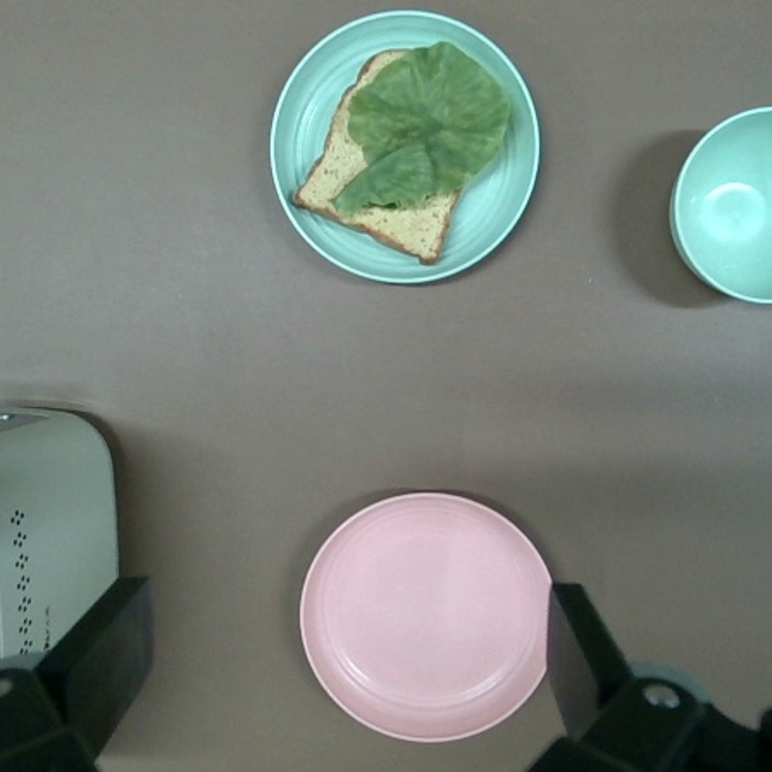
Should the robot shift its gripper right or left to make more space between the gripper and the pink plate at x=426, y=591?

Left.

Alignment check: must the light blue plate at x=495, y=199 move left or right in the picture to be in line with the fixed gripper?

Left.

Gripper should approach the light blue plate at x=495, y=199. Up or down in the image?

Up.

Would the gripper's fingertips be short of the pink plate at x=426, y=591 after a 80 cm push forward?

No.

